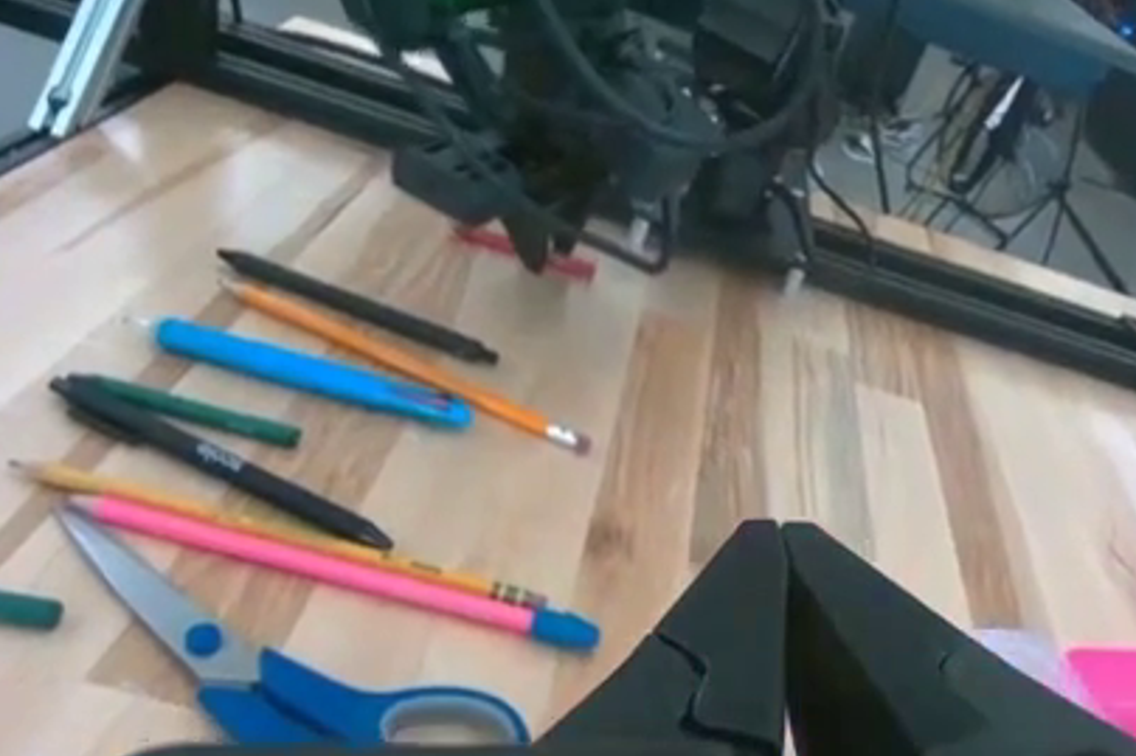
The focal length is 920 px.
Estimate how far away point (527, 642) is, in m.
0.325
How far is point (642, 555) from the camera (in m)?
0.376
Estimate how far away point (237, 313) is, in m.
0.417
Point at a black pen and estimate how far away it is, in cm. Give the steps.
Pixel: (105, 411)
Endpoints: (52, 386), (380, 546)
Span in pixels = √((380 - 52)² + (546 - 386)²) = 365 px
Actual span ≈ 13.9 cm
Depth = focal length · actual span / span in pixels = 920 · 13.9 / 365 = 35.0 cm
